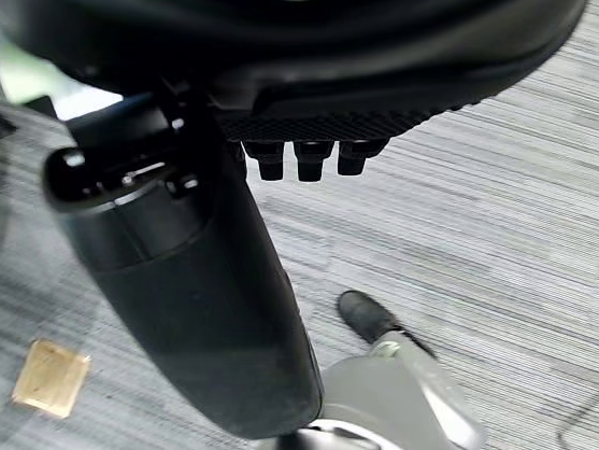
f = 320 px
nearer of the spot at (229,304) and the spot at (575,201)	The spot at (229,304)
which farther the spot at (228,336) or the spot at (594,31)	The spot at (594,31)
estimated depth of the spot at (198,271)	2.3 inches
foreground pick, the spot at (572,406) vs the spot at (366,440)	The spot at (366,440)
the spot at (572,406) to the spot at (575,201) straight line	15.1 inches
